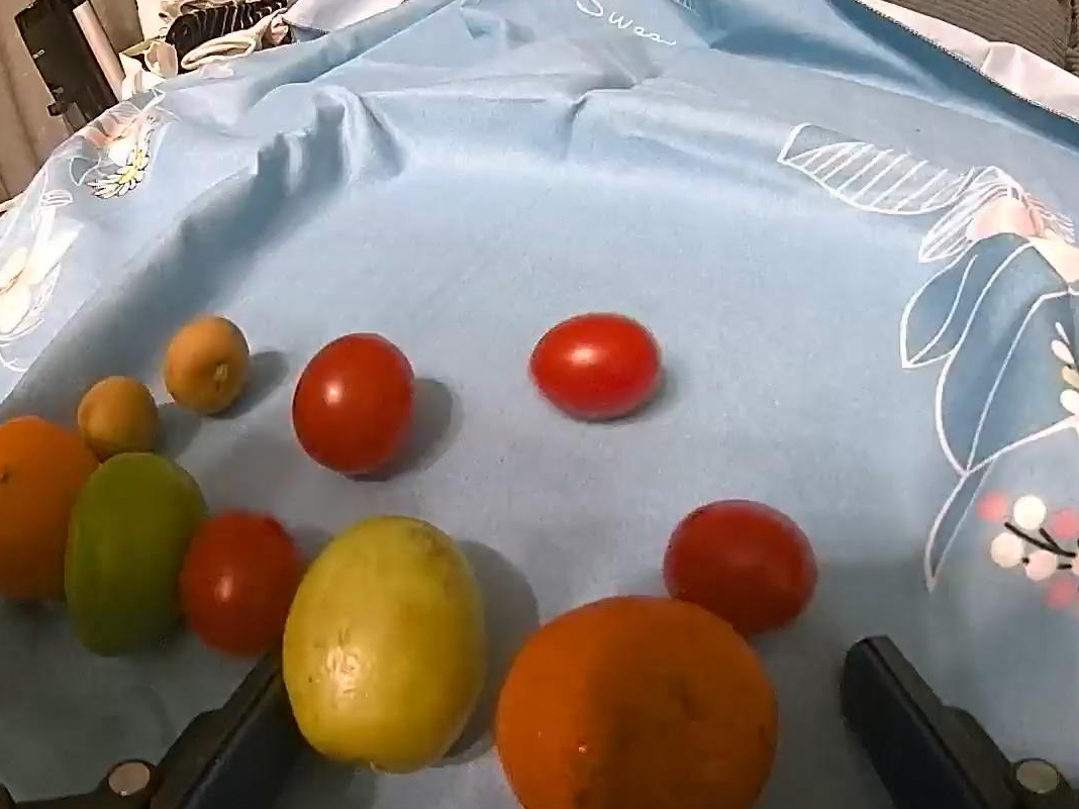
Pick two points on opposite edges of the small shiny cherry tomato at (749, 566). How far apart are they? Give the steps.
Actual size ≈ 2.8 cm
Endpoints: (677, 527), (810, 599)
Size in pixels = √((810 − 677)² + (599 − 527)²) = 151 px
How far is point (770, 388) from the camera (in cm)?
15.8
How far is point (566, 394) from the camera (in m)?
0.14
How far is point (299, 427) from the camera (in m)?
0.12
